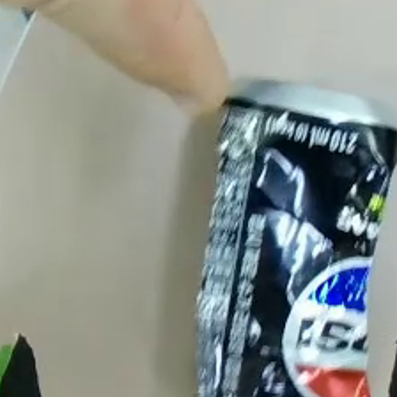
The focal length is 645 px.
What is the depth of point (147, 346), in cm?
20.0
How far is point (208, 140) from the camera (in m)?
0.20
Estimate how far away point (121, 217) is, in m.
0.20
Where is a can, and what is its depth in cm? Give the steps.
Pixel: (296, 303)
Edge pixels: (199, 288), (369, 311)
Size in pixels = √((369 − 199)² + (311 − 288)²) = 172 px
Real size ≈ 4.4 cm
Distance from the camera = focal length × real size / size in pixels = 645 × 4.4 / 172 = 16.5 cm
